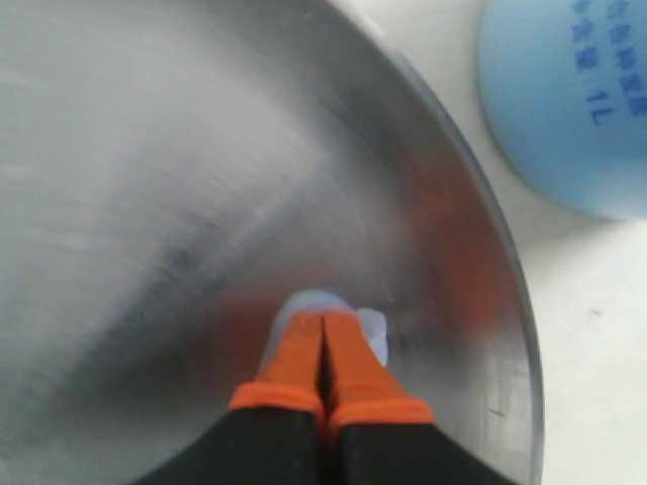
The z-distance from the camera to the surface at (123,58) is 104 millimetres.
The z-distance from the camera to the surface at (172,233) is 111 millimetres.
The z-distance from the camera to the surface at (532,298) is 135 millimetres.
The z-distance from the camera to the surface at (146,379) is 112 millimetres.
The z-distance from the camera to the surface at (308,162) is 116 millimetres.
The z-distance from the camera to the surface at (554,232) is 135 millimetres.
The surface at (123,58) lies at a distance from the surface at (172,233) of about 38 millimetres.
